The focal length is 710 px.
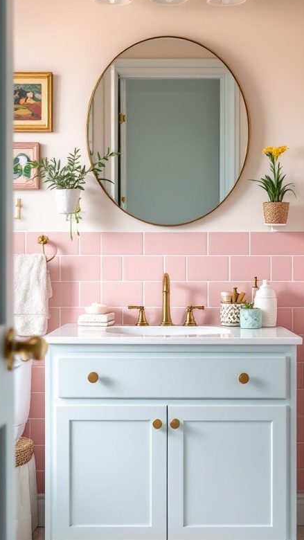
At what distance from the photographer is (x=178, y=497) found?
2.64 m

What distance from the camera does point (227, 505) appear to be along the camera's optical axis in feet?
8.68

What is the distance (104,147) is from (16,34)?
0.62 metres

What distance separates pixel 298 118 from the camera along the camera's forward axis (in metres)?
3.14

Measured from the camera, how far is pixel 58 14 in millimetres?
3134

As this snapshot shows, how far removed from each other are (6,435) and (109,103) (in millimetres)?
2095

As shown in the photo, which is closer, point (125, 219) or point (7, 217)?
point (7, 217)

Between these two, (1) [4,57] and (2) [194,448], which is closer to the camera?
(1) [4,57]

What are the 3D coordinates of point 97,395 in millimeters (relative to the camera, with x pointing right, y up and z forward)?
(-203, -472, 2673)

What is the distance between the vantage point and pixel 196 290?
3.16 m

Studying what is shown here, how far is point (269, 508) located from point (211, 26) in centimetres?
203

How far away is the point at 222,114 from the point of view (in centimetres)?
312

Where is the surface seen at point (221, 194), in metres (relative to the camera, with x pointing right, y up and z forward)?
(0.31, 0.33, 3.12)

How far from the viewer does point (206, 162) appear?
3.12 metres

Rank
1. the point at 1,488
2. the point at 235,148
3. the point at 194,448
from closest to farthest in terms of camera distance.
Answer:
the point at 1,488, the point at 194,448, the point at 235,148

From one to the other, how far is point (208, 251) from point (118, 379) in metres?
0.79

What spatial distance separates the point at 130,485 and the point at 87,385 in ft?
1.32

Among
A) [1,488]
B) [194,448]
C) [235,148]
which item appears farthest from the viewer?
[235,148]

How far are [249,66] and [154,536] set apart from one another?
1998 millimetres

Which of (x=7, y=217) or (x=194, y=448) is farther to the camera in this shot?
(x=194, y=448)

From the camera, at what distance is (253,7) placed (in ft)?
10.3

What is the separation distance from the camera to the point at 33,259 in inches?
122

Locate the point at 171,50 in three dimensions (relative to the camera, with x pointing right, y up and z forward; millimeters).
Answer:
(85, 962, 3110)
